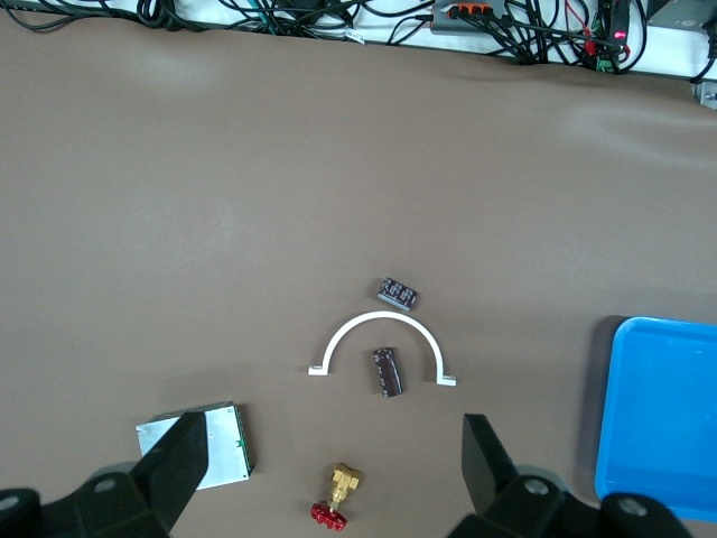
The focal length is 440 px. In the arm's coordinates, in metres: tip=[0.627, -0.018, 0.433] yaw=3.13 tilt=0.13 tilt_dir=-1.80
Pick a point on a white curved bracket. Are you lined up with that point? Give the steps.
White curved bracket: pixel (315, 370)
Spot straight below the gripper: (346, 333)
Offset right in the image ≈ -0.042 m
Offset up in the image ≈ -0.048 m
Image right, in the arm's axes = (cos(yaw), sin(yaw)) = (cos(3.13), sin(3.13)) = (-1.000, 0.012)
Image up, in the arm's axes = (-sin(yaw), cos(yaw)) = (-0.012, -1.000)
Move = offset right · image right + offset up · image up = -0.042 · (-1.000, 0.012) + (-0.048) · (-0.012, -1.000) = (0.043, 0.047) m
New position = tip + move = (0.627, -0.018) + (0.043, 0.047) = (0.670, 0.029) m
Length of the move = √(0.043² + 0.047²) = 0.064 m
Lined up (within 0.02 m)? 0.064 ≥ 0.02, so no
